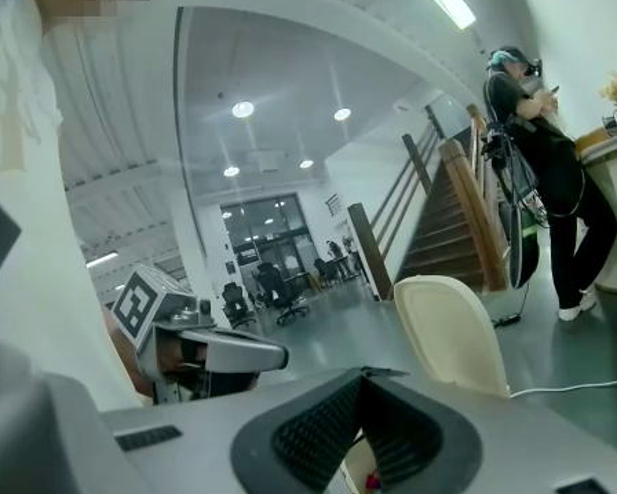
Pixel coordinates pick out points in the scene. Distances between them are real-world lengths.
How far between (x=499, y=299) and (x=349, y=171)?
244.8cm

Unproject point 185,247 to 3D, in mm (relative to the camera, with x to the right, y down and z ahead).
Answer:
(-1645, -17, 2703)

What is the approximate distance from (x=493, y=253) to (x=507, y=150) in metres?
0.969

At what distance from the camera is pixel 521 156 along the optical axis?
58.0 cm

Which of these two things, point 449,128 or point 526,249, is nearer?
point 526,249

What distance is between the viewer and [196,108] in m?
4.306

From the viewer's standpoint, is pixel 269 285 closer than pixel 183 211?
No

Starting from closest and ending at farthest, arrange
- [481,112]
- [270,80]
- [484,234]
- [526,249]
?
1. [526,249]
2. [484,234]
3. [481,112]
4. [270,80]

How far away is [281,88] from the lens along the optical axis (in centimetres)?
437.4

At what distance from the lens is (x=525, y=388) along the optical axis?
391 mm

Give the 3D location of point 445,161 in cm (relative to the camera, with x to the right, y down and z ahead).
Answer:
(107.4, -72.8, 139.2)

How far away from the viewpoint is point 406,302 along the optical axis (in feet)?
1.005

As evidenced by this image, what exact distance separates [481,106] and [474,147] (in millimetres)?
2043

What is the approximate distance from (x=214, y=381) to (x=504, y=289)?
75.65 inches

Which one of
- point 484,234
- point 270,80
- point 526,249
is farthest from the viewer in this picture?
point 270,80

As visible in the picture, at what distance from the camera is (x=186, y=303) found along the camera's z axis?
0.233 metres

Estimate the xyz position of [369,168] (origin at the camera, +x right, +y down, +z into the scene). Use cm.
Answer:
(91.6, -124.7, 306.0)

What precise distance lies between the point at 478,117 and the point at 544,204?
9.935 feet

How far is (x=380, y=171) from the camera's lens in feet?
10.323

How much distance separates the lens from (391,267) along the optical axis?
8.731ft

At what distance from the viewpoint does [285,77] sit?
4.154 metres

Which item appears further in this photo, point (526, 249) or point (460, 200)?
point (460, 200)

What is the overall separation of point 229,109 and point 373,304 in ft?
17.502
